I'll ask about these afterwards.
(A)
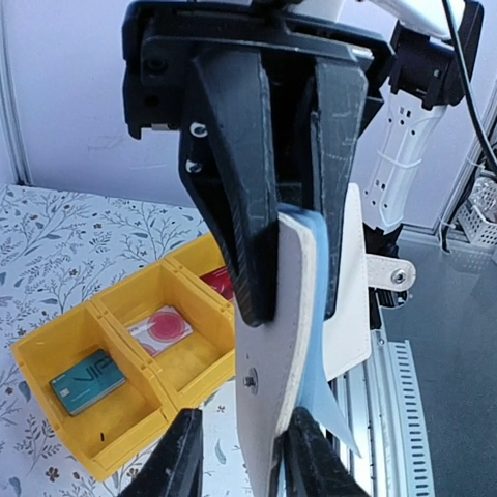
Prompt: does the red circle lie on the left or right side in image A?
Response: left

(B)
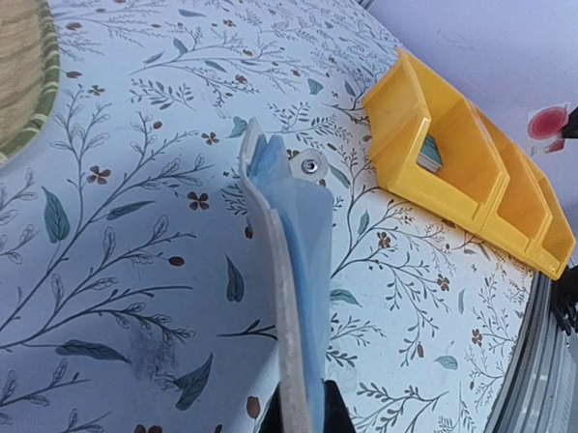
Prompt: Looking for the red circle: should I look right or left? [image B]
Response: right

